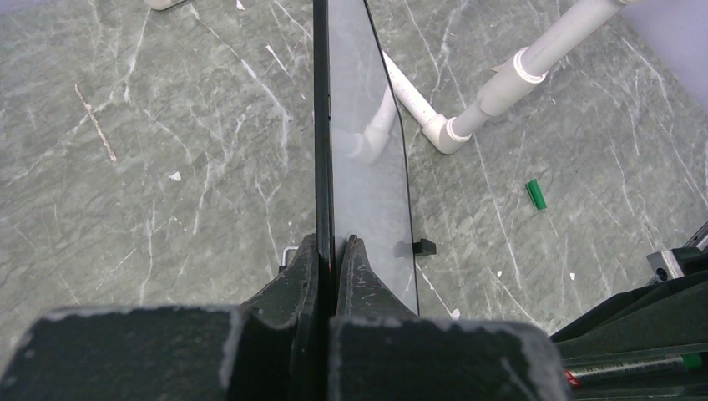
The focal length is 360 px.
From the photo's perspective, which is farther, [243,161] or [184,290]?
[243,161]

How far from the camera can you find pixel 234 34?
18.31 inches

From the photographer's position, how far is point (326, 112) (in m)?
0.134

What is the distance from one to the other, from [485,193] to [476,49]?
231mm

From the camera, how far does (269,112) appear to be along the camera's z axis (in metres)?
0.444

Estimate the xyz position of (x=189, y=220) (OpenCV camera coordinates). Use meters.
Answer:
(-0.178, 0.019, 0.391)

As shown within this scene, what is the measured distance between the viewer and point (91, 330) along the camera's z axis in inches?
1.38

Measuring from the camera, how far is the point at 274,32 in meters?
0.478

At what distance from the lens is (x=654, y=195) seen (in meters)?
0.535

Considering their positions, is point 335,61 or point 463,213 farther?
point 463,213

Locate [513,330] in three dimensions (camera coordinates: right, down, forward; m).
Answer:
(0.016, 0.013, 0.036)

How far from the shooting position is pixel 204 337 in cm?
3.5

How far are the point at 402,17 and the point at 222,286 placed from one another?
1.470 ft

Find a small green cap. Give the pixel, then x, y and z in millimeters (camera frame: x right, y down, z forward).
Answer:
(534, 193), at (244, -13, 482)

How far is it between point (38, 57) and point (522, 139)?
613 millimetres

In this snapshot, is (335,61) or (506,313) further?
(506,313)

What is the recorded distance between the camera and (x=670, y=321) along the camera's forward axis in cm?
11.8

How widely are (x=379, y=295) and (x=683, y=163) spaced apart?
712mm
